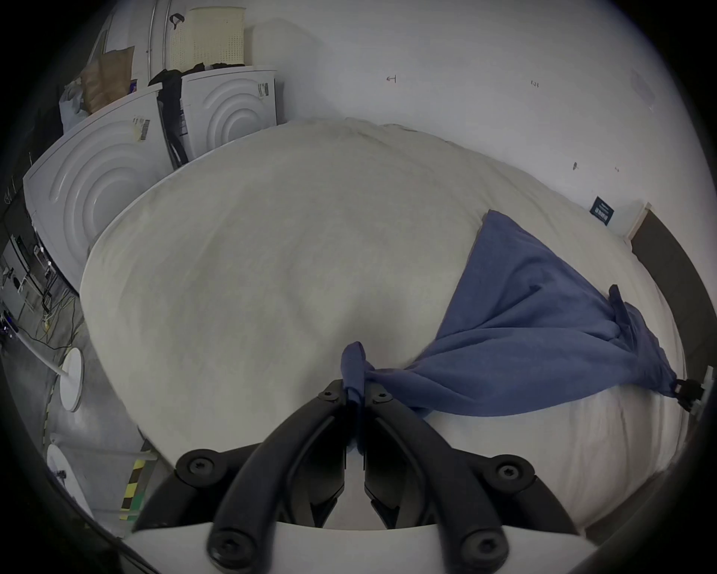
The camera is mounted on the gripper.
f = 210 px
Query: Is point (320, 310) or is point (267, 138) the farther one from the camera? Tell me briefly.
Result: Comparing how far point (320, 310) and point (267, 138) are from the camera, the farther is point (267, 138).
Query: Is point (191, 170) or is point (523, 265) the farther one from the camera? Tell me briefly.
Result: Comparing how far point (191, 170) and point (523, 265) are from the camera, the farther is point (191, 170).
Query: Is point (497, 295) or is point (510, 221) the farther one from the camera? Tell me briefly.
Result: Comparing how far point (497, 295) and point (510, 221) are from the camera, the farther is point (510, 221).
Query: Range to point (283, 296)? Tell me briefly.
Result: Measured from the camera, point (283, 296) is 17.4 cm away.
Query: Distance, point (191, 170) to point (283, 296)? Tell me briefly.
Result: Measured in 3D, the distance from point (191, 170) to point (283, 296) is 51.1 cm.
